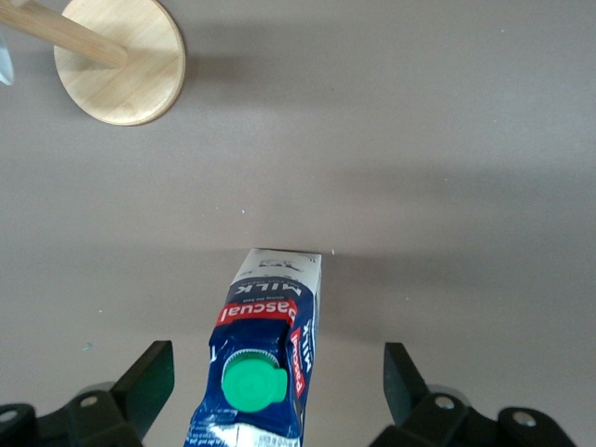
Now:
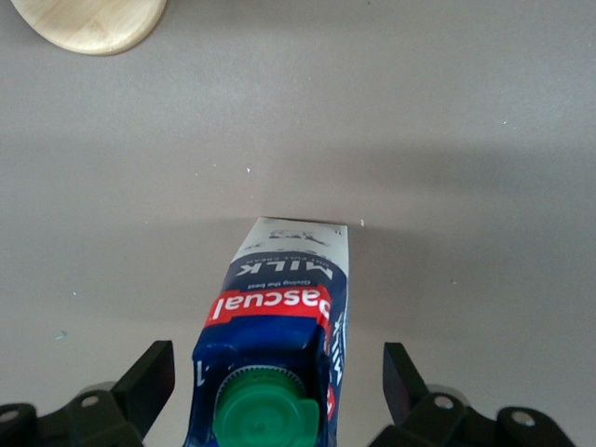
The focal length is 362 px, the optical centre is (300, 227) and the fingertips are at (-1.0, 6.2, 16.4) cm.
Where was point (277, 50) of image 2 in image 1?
[265, 122]
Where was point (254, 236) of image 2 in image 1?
[248, 263]
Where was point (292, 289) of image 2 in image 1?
[272, 301]
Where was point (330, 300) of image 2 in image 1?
[296, 308]
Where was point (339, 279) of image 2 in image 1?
[306, 295]
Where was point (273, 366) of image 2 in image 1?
[259, 349]
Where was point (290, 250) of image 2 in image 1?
[272, 276]
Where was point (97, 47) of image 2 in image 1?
[128, 121]
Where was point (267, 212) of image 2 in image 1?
[258, 244]
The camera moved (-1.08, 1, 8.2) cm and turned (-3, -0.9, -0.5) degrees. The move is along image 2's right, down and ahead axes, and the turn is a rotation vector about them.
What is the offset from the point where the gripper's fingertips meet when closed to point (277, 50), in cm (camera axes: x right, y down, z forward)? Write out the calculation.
In image 1: (265, 122)
Lens distortion: small
Corrected for the turn = (265, 122) rotated by (3, 0.9, 0.5) degrees = (271, 101)
Disparity in y = 101 − 50 = 51 px
Pixels from centre = 101 − 227 = -126 px
Depth = (focal length × move down − pixels from centre × move ahead) ÷ disparity = (362 × 1 − (-126) × 8.2) ÷ 51 = (362 − (-1033.2)) ÷ 51 = 1395.2 ÷ 51 = 27.4 cm
Right of the camera = (x − centre x) × depth ÷ focal length = (277 − 300) × 27.4 ÷ 362 = -1.7 cm
Down from the camera = (y − centre y) × depth ÷ focal length = (50 − 227) × 27.4 ÷ 362 = -13.4 cm
From the fingertips = (right, down, depth) − fingertips = (-1.7, -13.4, 27.4) − (-1.0, 6.2, 16.4) = (-0.7, -19.6, 11.0) cm
Would the fingertips close on that exact spot? no
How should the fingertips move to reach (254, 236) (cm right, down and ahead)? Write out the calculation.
In image 1: (248, 263)
Lens distortion: small
Corrected for the turn = (248, 263) rotated by (3, 0.9, 0.5) degrees = (254, 243)
Disparity in y = 243 − 236 = 7 px, too small to triangulate
Estimated depth ≈ 24.4 cm
Right of the camera = (x − centre x) × depth ÷ focal length = (254 − 300) × 24.4 ÷ 362 = -3.1 cm
Down from the camera = (y − centre y) × depth ÷ focal length = (236 − 227) × 24.4 ÷ 362 = 0.6 cm
From the fingertips = (right, down, depth) − fingertips = (-3.1, 0.6, 24.4) − (-1.0, 6.2, 16.4) = (-2.1, -5.6, 8.0) cm
Would the fingertips close on that exact spot? no
